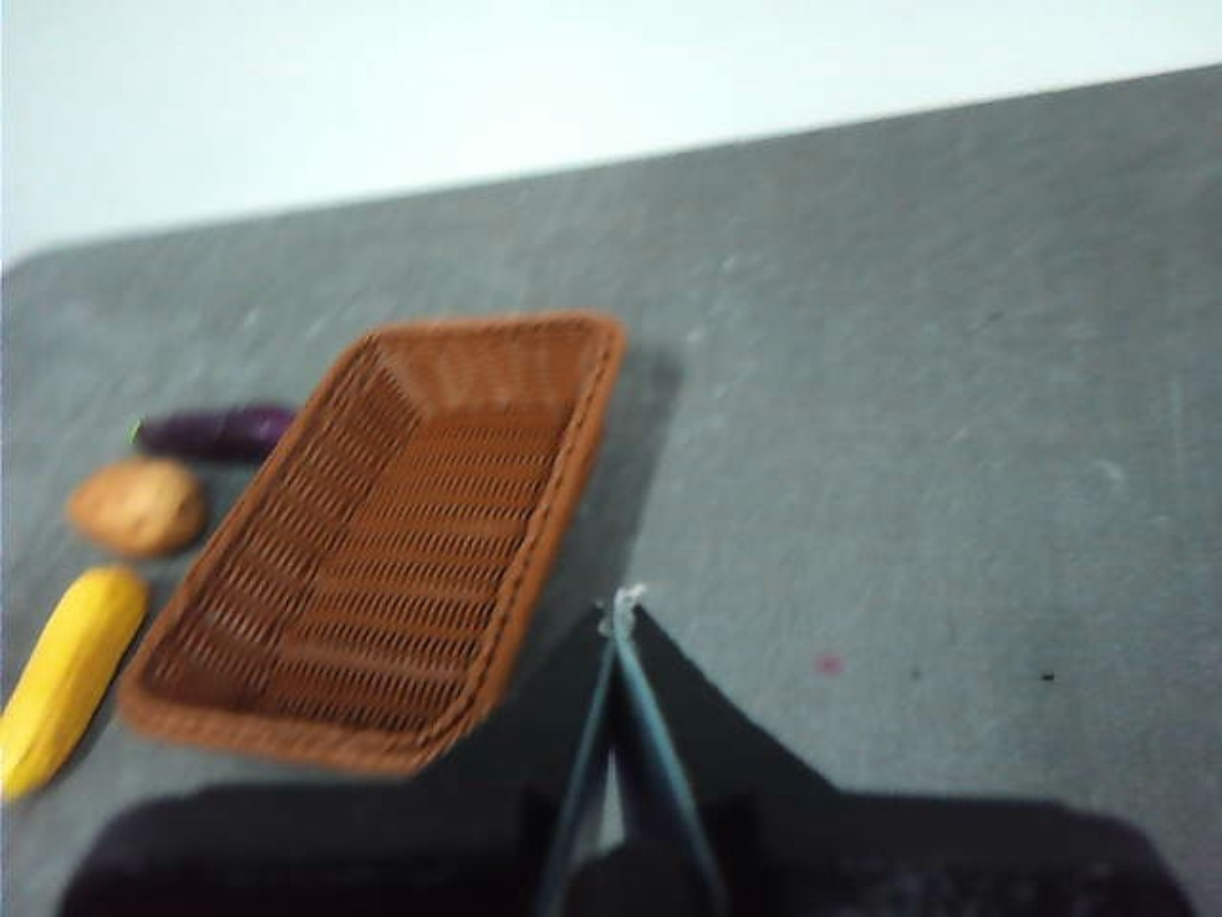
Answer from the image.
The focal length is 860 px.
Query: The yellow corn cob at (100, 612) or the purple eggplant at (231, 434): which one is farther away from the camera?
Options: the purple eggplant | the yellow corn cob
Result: the purple eggplant
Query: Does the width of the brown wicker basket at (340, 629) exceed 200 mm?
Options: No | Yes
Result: Yes
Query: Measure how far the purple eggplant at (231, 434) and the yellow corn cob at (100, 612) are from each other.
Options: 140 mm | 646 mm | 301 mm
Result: 140 mm
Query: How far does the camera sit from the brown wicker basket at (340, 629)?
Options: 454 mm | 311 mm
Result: 454 mm
